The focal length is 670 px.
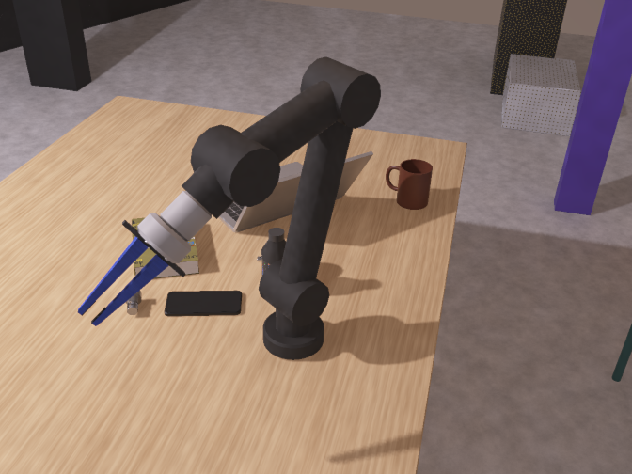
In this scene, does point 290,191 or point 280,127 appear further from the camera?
point 290,191

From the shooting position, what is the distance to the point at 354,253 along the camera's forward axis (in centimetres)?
145.0

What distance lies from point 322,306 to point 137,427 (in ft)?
1.15

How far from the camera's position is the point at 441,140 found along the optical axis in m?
1.94

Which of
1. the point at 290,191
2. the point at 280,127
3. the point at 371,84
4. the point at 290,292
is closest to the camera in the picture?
the point at 280,127

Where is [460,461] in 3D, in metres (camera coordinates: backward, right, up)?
(-1.832, 0.396, -0.616)

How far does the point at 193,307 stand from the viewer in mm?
1276

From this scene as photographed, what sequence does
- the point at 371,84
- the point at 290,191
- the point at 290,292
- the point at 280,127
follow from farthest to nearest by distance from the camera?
the point at 290,191 > the point at 290,292 > the point at 371,84 > the point at 280,127

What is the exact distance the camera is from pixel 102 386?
1117 millimetres

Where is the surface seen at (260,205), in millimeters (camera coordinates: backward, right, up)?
(-1433, -116, 67)

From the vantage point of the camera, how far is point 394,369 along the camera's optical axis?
116.1cm

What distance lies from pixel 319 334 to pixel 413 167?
60.7cm

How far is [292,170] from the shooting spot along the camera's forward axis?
5.677 ft

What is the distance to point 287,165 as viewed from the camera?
1.75 m

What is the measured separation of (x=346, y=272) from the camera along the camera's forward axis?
1.39m

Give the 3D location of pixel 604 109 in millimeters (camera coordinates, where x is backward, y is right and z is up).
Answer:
(-2670, 1162, 514)

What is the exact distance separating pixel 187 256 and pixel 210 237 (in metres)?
0.13

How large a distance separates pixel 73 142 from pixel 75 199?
0.32 meters

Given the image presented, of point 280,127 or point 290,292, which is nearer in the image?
point 280,127

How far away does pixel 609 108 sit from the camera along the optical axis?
2.66 metres

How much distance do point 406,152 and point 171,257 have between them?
3.642 ft

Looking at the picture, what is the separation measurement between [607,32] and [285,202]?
1.71 meters
